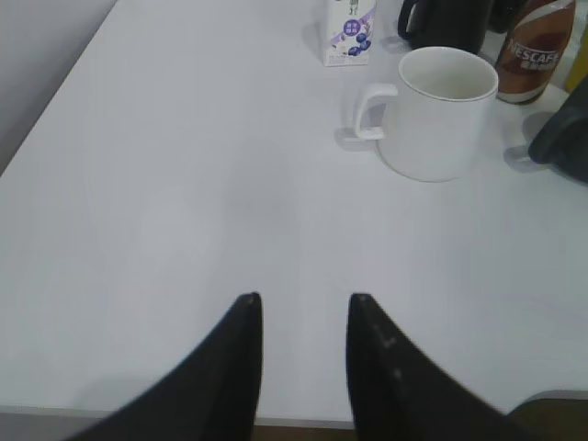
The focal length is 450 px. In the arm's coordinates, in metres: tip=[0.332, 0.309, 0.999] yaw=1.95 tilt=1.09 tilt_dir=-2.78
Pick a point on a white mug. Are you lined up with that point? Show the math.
White mug: at (427, 137)
Spot straight below the gripper: below the image
Offset right in the image ~ 0.111 m
Offset up in the image ~ 0.237 m
Image right, in the arm's axes = (cos(yaw), sin(yaw)) = (cos(1.95), sin(1.95)) = (-0.370, 0.929)
Image up, in the arm's axes = (-sin(yaw), cos(yaw)) = (-0.929, -0.370)
Move = offset right * image right + offset up * image up = 0.111 * (-0.370, 0.929) + 0.237 * (-0.929, -0.370) = (-0.261, 0.015) m
Target = tip + move = (0.332, 0.309) + (-0.261, 0.015) = (0.071, 0.324) m
Distance to move = sqrt((-0.261)**2 + 0.015**2) = 0.261 m
Lined up (within 0.02 m)? 0.261 >= 0.02, so no
